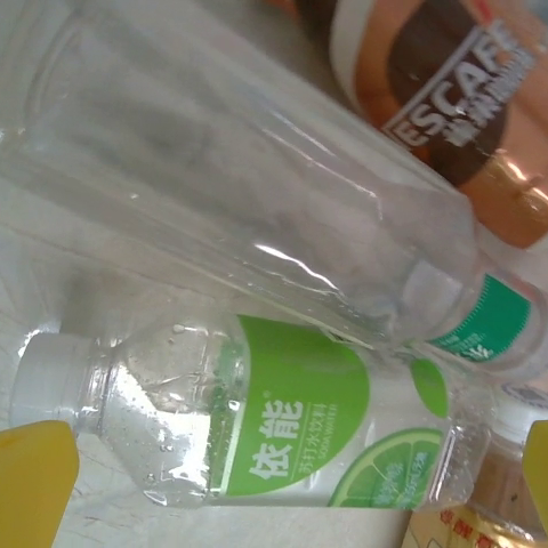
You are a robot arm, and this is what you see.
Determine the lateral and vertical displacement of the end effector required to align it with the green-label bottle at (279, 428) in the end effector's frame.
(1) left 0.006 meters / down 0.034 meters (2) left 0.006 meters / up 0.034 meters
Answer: 1
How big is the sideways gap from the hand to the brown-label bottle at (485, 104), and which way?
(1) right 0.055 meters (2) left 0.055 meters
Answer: 1
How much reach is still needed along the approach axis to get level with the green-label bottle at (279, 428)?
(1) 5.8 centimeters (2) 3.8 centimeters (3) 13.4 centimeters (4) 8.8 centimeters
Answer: 2
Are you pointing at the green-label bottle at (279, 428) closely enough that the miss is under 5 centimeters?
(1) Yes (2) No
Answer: 1
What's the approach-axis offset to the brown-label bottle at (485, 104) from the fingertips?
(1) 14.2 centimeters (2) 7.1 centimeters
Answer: 2
